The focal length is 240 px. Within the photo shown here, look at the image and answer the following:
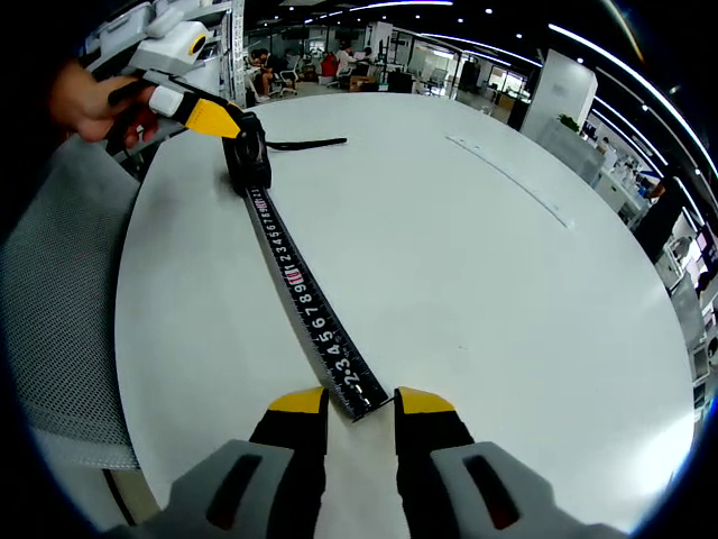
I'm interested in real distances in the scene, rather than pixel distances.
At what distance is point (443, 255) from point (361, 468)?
6.91 inches

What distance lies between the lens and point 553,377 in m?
0.136

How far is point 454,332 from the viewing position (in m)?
0.157

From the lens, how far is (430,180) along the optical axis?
276 millimetres

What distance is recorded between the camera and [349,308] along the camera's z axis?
0.529ft

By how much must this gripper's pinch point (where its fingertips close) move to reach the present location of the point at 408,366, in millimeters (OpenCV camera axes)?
(25, -6, 15)

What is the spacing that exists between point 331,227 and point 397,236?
0.059 metres

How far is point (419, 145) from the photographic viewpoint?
346 millimetres

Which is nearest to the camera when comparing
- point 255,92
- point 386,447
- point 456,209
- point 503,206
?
point 386,447

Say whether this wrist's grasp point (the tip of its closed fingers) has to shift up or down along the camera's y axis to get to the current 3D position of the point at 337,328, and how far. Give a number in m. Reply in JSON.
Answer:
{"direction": "up", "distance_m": 0.032}

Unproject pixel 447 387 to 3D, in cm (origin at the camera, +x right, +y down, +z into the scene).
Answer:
(5.4, 7.0, 13.3)

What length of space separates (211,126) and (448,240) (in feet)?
0.782

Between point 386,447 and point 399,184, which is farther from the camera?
point 399,184

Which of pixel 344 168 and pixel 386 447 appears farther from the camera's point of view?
pixel 344 168

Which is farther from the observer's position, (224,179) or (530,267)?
(224,179)

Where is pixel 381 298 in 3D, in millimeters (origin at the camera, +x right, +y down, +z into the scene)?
(14, 14, 168)

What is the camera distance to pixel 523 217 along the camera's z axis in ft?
0.855

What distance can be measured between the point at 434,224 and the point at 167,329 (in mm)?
255

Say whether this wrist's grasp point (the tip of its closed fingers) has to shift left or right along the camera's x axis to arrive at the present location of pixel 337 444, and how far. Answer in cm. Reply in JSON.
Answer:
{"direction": "left", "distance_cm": 1.8}

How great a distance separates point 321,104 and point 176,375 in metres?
0.623

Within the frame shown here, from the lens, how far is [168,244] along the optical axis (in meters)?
0.180

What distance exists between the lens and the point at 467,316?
0.544 ft

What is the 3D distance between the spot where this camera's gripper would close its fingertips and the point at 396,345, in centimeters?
3.4

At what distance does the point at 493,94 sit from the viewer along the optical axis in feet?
11.821

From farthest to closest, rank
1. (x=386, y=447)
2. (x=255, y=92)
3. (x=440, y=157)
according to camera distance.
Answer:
(x=255, y=92) > (x=440, y=157) > (x=386, y=447)

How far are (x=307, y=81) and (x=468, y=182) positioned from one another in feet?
18.995

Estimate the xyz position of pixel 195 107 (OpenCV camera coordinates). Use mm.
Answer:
(-142, -145, 123)
